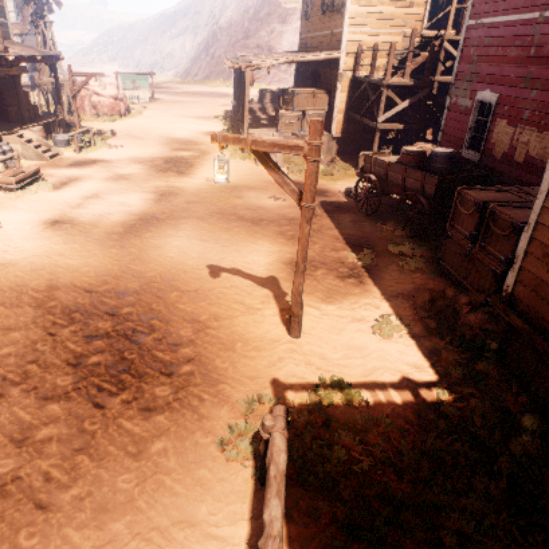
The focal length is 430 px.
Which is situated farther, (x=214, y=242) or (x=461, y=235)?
(x=214, y=242)

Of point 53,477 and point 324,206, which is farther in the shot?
point 324,206

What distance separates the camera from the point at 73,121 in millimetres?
24569

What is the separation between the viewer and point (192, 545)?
4.00m

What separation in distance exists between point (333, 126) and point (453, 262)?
1153cm

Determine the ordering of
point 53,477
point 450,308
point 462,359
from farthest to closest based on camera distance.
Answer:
1. point 450,308
2. point 462,359
3. point 53,477

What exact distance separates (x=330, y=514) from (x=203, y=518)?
1.29 meters

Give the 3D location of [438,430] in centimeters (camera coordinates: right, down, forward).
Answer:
(202, 194, 555)

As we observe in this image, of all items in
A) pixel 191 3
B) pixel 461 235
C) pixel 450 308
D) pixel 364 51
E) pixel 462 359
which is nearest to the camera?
pixel 462 359

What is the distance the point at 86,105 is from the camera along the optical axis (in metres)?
27.3

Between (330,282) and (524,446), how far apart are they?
4377 millimetres

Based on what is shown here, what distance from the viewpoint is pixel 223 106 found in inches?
1385

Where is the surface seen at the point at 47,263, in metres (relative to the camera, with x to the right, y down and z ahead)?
(-4.87, -0.24, 8.84)

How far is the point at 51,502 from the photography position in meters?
4.24

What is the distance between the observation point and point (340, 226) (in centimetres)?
1185

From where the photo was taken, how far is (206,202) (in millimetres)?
13049

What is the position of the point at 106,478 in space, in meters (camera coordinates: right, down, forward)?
(-1.83, 2.21, 4.54)

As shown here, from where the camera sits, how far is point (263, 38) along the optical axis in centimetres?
5810

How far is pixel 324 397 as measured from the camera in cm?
582

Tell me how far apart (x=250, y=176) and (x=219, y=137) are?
996 cm

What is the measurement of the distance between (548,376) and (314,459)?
3312 millimetres

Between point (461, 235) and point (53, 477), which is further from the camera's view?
point (461, 235)

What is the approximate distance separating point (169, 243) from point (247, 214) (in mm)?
2915
